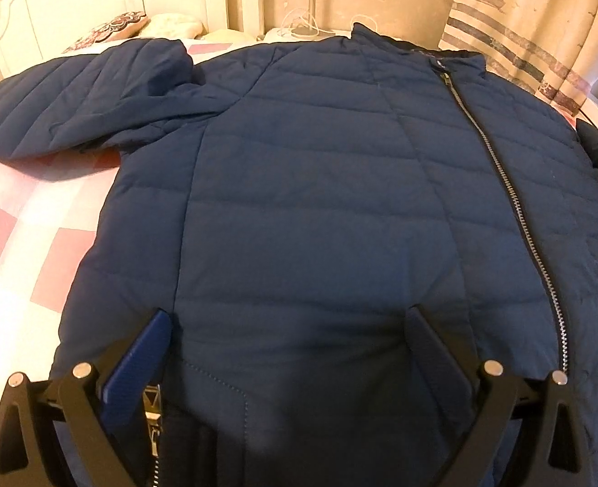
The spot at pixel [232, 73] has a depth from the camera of 0.207 meters.
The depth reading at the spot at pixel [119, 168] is 0.145 meters.
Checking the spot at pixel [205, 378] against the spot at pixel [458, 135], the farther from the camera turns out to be the spot at pixel [458, 135].
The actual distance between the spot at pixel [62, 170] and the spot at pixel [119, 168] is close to 0.093 meters.
